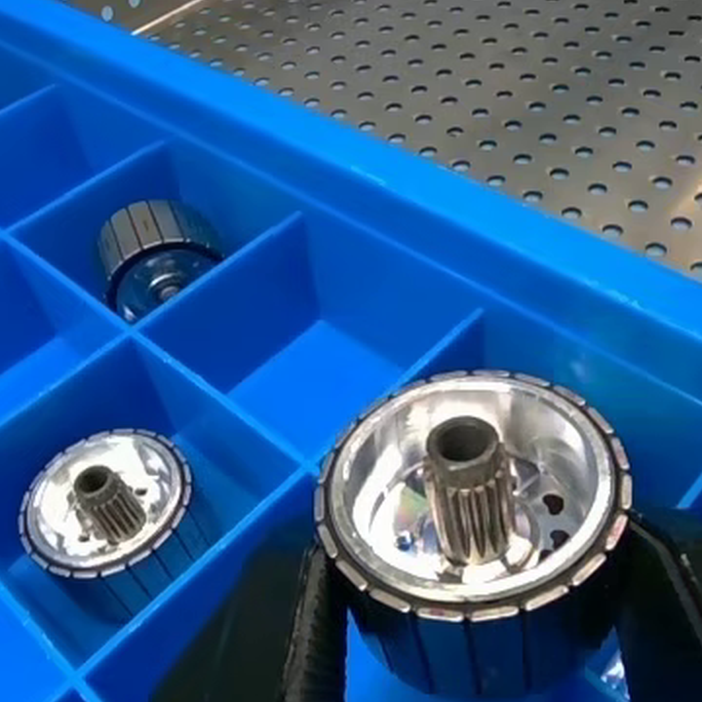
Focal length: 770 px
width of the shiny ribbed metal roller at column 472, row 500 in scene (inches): 1.4
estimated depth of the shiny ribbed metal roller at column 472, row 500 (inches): 3.5
